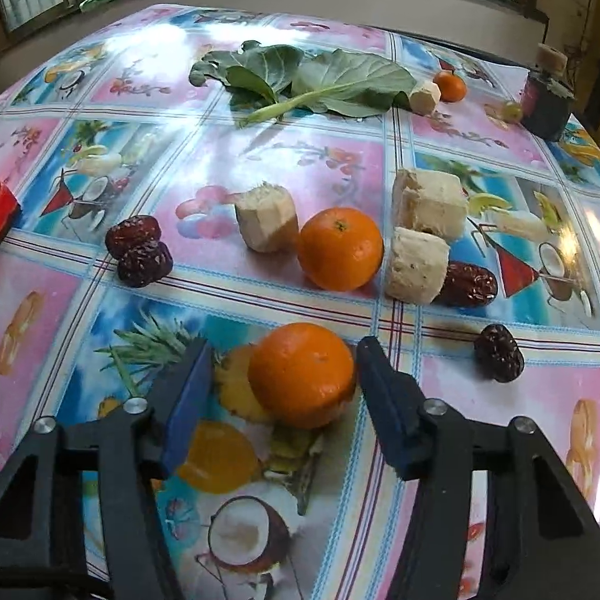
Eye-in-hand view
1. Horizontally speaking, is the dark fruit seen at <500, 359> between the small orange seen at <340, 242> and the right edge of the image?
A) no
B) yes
B
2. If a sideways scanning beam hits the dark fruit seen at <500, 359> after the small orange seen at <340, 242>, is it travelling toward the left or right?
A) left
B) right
B
